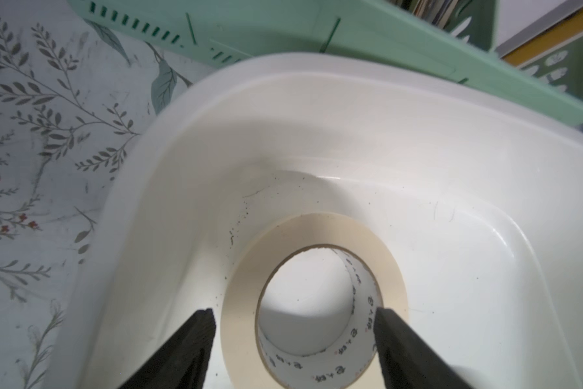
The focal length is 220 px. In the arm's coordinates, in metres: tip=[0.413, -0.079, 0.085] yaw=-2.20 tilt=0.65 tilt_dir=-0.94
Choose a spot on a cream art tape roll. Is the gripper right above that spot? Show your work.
Cream art tape roll: at (262, 368)
Going straight down, the gripper lands at: (269, 283)
Offset right in the image: about -0.008 m
Offset up in the image: about -0.034 m
Image right, in the arm's axes = (cos(yaw), sin(yaw)) = (cos(-2.20), sin(-2.20)) = (-0.589, -0.808)
Image up, in the arm's axes = (-sin(yaw), cos(yaw)) = (0.808, -0.589)
Move = offset right * image right + offset up * image up = -0.008 * (-0.589, -0.808) + (-0.034) * (0.808, -0.589) = (-0.023, 0.026) m
Goal = tip + move = (0.413, -0.079) + (-0.023, 0.026) = (0.390, -0.053) m
Length of the move = sqrt((-0.023)^2 + 0.026^2) = 0.035 m
Lined up (within 0.02 m)? 0.035 >= 0.02, so no
